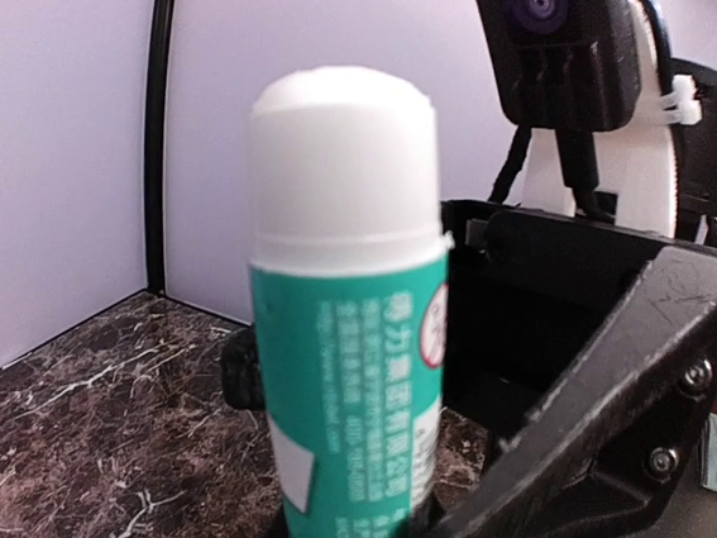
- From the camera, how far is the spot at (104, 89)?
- 64.0 cm
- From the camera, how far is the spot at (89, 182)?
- 67.0 cm
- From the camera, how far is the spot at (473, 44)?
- 56.1 cm
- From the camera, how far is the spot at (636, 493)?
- 7.1 cm
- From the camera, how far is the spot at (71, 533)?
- 32.0 cm
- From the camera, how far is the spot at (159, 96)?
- 75.4 cm
